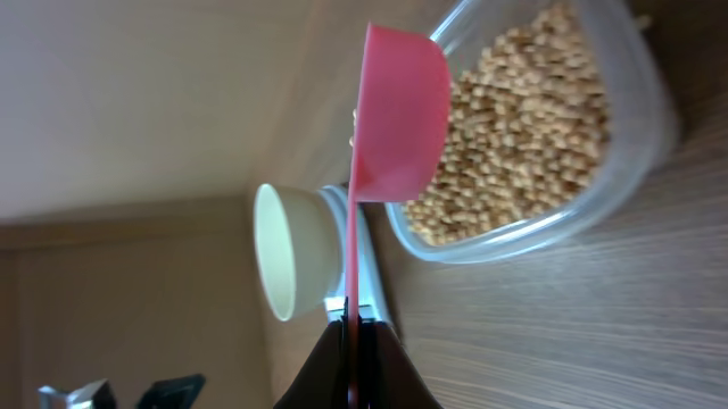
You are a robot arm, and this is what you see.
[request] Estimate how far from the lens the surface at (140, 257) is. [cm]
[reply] 107.1cm
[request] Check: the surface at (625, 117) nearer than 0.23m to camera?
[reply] yep
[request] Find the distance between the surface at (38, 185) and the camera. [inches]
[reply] 33.7in
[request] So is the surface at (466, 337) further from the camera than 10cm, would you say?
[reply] yep
